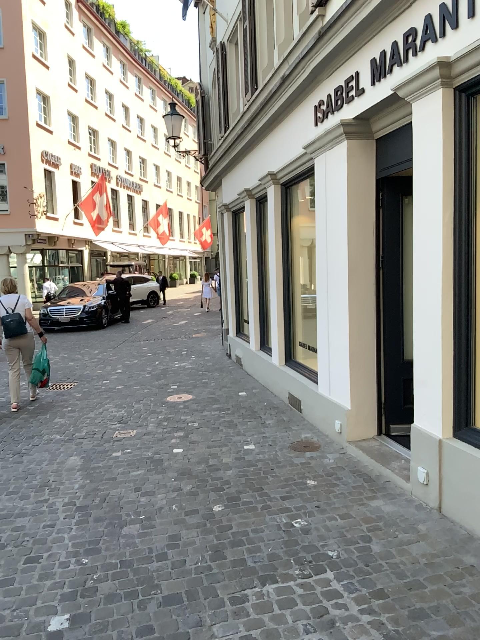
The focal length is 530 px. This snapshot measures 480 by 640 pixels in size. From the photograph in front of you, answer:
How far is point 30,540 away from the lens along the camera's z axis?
3.25 m

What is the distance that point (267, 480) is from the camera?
12.8 ft

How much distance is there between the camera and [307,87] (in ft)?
16.0

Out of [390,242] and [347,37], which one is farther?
[390,242]

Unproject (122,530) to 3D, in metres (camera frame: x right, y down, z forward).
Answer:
(-0.73, 1.31, 3.29)

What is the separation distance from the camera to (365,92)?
385 centimetres

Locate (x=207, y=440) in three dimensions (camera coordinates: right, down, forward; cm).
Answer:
(-31, 111, 487)

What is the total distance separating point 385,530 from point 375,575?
46cm

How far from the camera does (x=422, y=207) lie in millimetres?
3244

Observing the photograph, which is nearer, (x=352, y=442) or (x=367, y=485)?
(x=367, y=485)

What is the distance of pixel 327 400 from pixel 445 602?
251cm

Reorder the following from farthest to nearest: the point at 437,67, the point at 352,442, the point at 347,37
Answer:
1. the point at 352,442
2. the point at 347,37
3. the point at 437,67

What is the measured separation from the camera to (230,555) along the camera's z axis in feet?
9.57

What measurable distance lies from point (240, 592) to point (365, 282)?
104 inches

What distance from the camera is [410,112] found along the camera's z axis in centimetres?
345

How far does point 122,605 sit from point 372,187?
343 cm

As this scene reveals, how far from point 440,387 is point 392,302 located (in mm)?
1425

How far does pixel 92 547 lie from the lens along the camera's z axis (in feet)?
10.2

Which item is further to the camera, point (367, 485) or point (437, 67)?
point (367, 485)

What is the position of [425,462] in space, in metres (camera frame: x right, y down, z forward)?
(1.17, 0.92, 3.40)

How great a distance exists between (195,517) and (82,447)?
6.35 ft

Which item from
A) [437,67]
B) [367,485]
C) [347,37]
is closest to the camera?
[437,67]

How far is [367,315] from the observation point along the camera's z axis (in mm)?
4418
